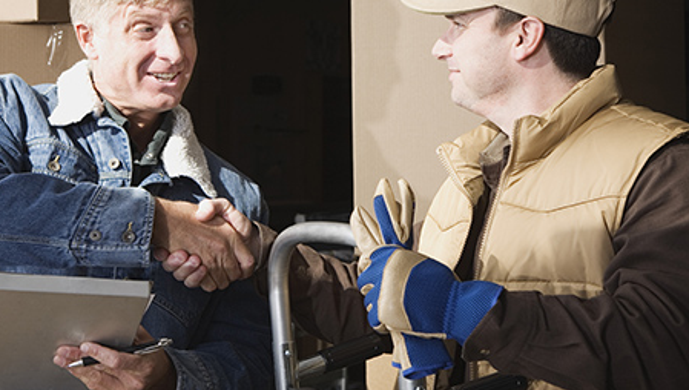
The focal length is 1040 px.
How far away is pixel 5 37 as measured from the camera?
202 centimetres

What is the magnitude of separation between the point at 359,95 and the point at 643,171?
87 cm

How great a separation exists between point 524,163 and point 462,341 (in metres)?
0.31

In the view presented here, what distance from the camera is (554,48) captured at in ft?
4.67

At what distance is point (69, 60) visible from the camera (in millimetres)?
2007

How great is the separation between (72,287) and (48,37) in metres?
0.92

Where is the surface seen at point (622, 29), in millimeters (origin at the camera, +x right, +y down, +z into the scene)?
(503, -299, 1895)

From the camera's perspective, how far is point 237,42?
8.99 m

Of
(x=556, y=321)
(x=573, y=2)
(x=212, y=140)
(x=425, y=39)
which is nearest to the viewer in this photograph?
(x=556, y=321)

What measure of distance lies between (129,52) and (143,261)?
0.33m

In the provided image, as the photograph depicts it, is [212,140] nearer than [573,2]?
No

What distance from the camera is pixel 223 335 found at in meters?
1.67

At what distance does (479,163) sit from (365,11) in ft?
2.03

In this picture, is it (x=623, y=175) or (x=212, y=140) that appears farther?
(x=212, y=140)

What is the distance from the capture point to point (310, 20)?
32.1 ft

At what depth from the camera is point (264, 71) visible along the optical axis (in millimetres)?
9214

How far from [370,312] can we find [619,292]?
0.29 metres

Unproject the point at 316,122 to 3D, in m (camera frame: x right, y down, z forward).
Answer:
(-0.26, -0.68, 9.64)

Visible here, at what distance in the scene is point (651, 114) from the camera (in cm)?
136

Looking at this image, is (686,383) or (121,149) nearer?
(686,383)

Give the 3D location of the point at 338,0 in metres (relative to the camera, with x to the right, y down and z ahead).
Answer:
(-0.06, -1.86, 9.89)

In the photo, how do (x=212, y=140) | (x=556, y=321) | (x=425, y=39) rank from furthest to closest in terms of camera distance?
(x=212, y=140) > (x=425, y=39) > (x=556, y=321)

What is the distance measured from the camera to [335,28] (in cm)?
1004
